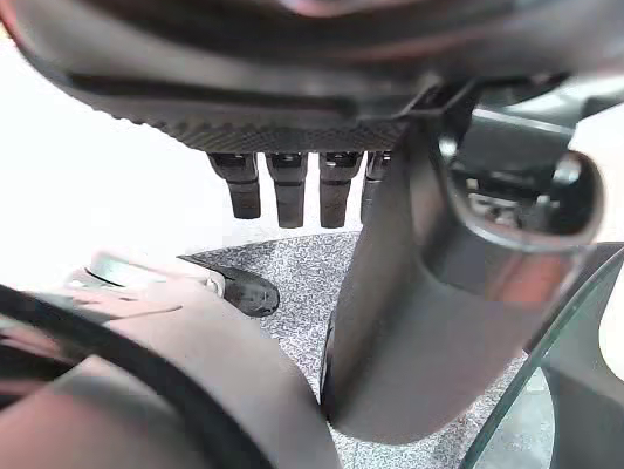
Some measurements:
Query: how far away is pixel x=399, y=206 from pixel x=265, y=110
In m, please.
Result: 0.033 meters
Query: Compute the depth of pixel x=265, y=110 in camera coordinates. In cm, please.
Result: 7.0 centimeters
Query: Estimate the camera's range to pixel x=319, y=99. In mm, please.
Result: 67 millimeters
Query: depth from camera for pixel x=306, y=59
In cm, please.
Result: 6.1 centimeters
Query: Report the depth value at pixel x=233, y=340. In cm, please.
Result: 10.7 centimeters
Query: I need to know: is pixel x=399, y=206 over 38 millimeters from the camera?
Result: yes
